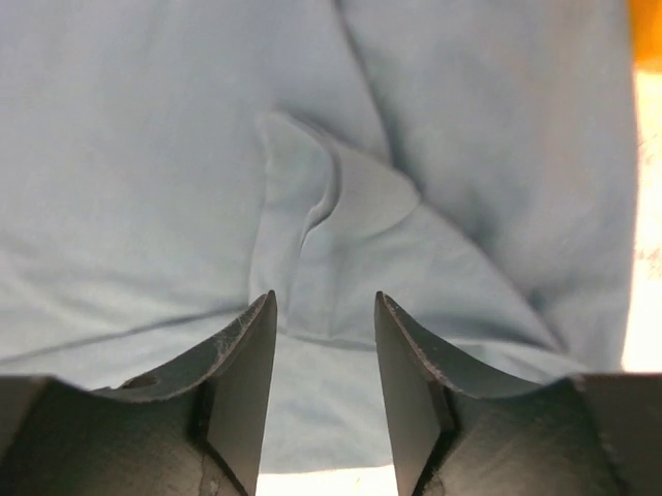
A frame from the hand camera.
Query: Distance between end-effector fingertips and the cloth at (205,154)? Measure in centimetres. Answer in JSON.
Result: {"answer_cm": 13.5}
